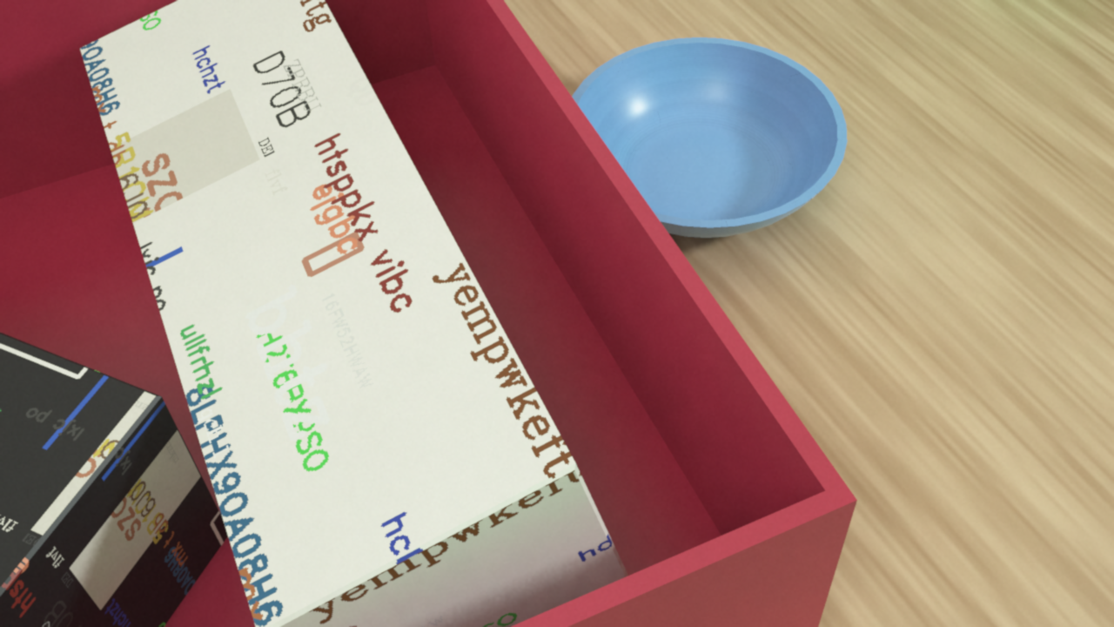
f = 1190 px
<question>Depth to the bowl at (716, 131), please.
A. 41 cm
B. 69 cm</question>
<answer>A</answer>
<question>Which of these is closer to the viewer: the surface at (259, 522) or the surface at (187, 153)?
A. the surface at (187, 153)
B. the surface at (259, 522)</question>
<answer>B</answer>
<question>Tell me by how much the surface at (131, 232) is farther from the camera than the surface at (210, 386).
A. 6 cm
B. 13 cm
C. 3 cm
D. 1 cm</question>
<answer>B</answer>
